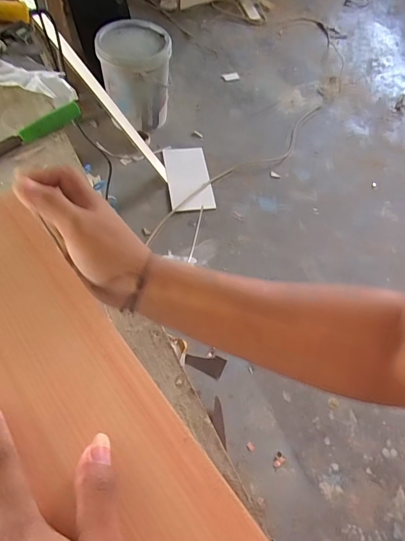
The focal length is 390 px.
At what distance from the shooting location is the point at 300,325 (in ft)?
1.00

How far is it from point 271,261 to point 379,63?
5.540 feet

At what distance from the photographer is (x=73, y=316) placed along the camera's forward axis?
11.32 inches

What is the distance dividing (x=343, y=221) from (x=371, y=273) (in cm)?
26.7

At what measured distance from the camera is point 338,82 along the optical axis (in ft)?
6.97

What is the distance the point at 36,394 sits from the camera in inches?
10.18

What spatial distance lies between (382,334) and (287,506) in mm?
1020

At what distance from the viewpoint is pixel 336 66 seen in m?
2.36

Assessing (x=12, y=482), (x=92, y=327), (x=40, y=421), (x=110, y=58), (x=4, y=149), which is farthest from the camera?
(x=110, y=58)

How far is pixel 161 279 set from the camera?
0.30 m

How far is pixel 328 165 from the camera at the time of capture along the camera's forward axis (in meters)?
1.84

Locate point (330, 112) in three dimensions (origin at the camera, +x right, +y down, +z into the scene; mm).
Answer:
(630, -774, 1921)

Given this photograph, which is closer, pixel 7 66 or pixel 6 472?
pixel 6 472

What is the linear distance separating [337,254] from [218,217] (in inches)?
20.35

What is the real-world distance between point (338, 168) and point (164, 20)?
1504mm

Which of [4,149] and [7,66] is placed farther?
[7,66]

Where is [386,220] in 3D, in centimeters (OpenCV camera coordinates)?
(80.8, -21.7, 171.2)

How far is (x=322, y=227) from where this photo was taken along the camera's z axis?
1.67 meters

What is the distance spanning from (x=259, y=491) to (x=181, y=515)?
102.7 cm

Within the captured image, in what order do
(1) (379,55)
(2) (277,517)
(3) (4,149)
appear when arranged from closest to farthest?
(3) (4,149) → (2) (277,517) → (1) (379,55)

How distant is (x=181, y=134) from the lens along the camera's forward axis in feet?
6.18

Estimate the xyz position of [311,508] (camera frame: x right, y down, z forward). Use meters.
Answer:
(0.307, 0.668, 1.100)
